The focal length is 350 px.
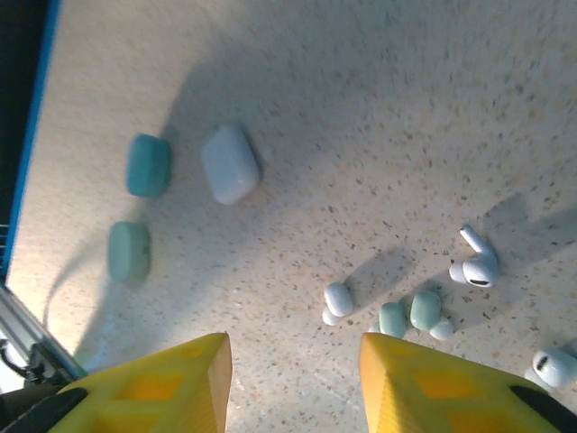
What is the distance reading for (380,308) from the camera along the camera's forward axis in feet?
0.66

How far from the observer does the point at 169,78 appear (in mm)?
351

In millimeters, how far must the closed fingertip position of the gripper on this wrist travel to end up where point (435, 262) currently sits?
133

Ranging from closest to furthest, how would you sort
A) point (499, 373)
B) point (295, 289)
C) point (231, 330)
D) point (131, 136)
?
point (499, 373), point (295, 289), point (231, 330), point (131, 136)

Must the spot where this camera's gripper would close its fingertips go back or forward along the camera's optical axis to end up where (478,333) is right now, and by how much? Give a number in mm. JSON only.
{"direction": "forward", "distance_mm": 91}

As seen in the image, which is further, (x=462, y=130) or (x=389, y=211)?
(x=389, y=211)

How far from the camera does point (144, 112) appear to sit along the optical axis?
1.220ft

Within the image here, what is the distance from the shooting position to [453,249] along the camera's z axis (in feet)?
0.64

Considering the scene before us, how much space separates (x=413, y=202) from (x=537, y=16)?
4.41 inches

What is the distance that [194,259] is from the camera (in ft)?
1.02

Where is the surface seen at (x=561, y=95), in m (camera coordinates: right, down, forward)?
(0.133, -0.061, 0.171)

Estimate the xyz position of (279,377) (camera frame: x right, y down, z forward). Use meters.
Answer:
(-0.008, 0.113, 0.252)

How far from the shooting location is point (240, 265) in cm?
28.0

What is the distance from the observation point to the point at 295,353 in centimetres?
24.5

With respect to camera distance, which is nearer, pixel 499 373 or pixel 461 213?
pixel 499 373

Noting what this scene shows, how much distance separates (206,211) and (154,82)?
0.16 m

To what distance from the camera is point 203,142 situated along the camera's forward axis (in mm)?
315

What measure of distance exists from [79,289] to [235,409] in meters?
0.27

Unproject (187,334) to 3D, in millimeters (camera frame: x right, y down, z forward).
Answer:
(-89, 100, 308)

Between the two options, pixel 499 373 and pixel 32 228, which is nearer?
pixel 499 373

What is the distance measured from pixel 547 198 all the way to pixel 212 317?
24.5 centimetres

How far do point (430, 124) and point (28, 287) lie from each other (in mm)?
570

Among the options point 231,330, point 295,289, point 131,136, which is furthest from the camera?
point 131,136

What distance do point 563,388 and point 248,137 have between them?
24.9 cm

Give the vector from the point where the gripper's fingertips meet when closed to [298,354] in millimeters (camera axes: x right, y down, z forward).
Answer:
(5, 59, 151)

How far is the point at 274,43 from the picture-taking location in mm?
277

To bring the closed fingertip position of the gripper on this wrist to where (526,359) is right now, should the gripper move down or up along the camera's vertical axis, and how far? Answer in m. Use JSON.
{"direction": "down", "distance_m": 0.034}
